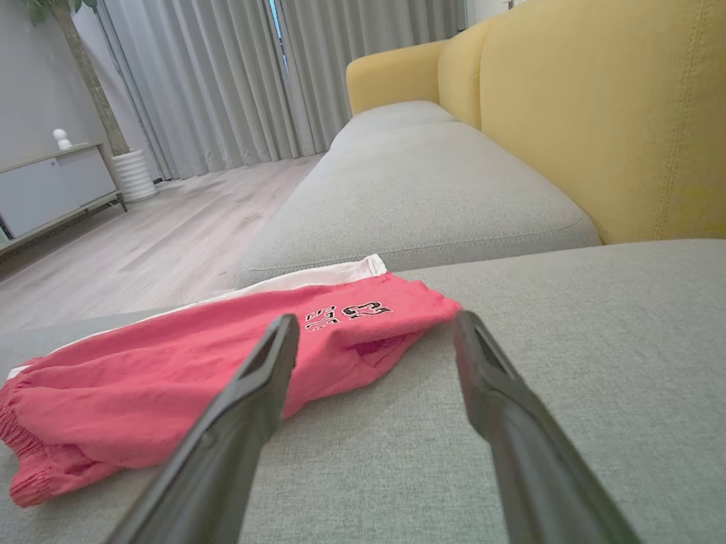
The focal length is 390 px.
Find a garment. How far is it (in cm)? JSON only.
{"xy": [94, 414], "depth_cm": 20.5}
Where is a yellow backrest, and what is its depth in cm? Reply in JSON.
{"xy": [673, 94], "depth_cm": 41.3}
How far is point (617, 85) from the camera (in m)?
0.494
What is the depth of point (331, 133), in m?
3.399
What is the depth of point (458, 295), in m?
0.331
